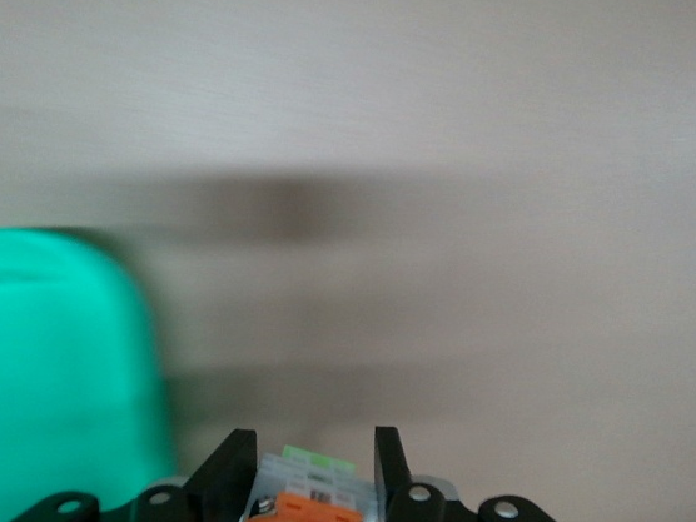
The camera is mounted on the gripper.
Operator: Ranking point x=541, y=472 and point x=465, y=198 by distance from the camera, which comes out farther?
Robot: point x=541, y=472
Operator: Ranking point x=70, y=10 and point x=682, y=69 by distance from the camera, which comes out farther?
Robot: point x=682, y=69
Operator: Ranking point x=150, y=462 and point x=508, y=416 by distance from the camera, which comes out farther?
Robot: point x=508, y=416
